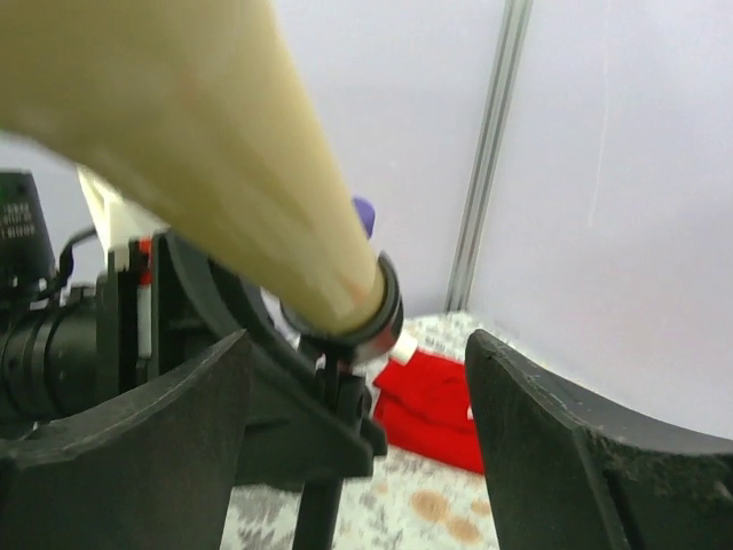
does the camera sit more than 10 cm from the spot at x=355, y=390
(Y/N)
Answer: Y
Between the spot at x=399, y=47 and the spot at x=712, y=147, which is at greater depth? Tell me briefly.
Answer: the spot at x=399, y=47
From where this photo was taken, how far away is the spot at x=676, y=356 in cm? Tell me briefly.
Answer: Estimated at 66.1 cm.
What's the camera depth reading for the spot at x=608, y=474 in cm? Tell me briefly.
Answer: Close to 6.2 cm.
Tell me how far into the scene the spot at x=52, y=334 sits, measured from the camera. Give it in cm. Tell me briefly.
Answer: 21.1 cm, roughly.
